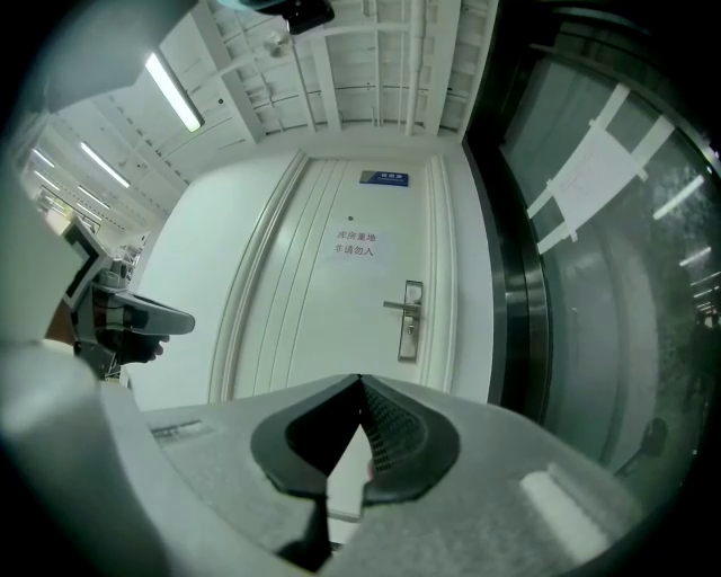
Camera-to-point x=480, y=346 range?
58.0 centimeters
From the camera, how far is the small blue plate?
93.8 centimeters
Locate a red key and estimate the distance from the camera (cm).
Not found
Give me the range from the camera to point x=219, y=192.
105.5 centimeters
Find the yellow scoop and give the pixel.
Yellow scoop not found
